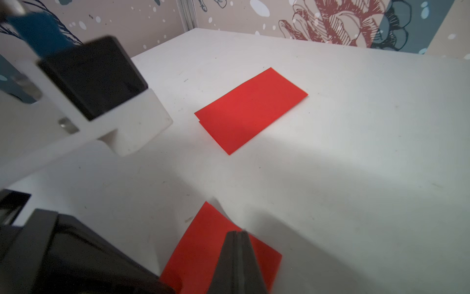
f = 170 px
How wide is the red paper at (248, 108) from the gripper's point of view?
7.0 cm
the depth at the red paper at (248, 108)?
22.2 cm
